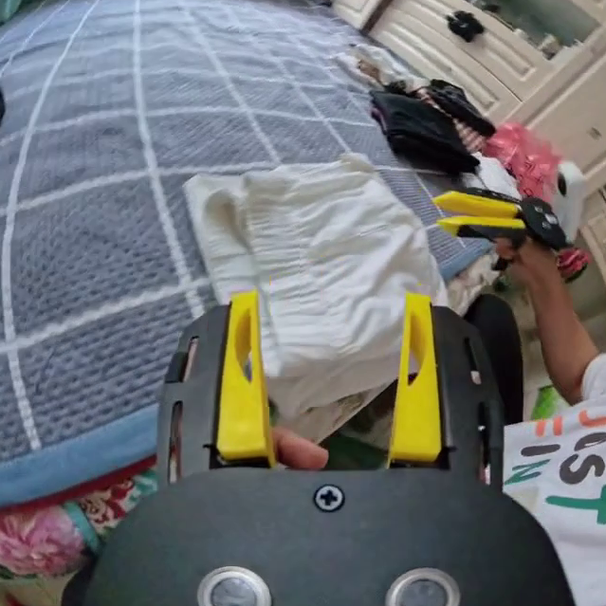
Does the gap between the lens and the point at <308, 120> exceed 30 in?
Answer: No
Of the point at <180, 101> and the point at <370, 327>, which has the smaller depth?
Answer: The point at <370, 327> is closer to the camera.
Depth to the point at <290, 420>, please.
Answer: It's roughly 9.2 in from the lens.
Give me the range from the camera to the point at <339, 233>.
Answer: Maybe 11.2 in.
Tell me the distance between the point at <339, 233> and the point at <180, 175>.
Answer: approx 7.9 in
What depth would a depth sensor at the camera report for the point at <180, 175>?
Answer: Looks like 11.0 in.
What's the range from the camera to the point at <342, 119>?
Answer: Somewhere near 20.0 in.
